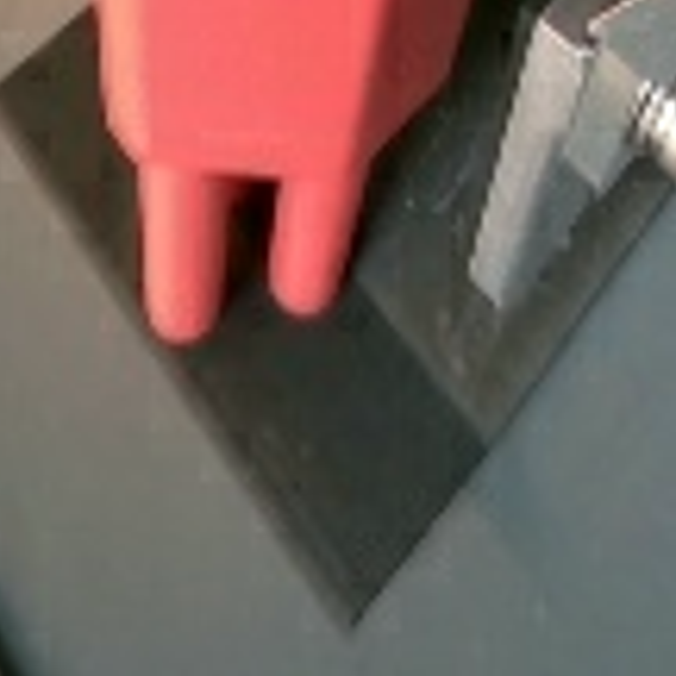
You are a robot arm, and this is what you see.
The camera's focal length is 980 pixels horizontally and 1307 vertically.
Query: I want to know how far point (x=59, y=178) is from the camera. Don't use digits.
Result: two hundred eleven millimetres
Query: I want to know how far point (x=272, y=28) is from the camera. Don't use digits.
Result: one hundred twenty-four millimetres
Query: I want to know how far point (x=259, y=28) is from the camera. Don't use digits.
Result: one hundred twenty-four millimetres
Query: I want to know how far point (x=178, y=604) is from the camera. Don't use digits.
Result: two hundred sixty-one millimetres
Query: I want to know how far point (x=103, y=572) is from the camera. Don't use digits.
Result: two hundred seventy-two millimetres
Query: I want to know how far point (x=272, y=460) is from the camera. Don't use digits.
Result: two hundred millimetres
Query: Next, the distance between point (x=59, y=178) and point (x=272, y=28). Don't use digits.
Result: one hundred three millimetres
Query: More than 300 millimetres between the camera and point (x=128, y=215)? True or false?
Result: false
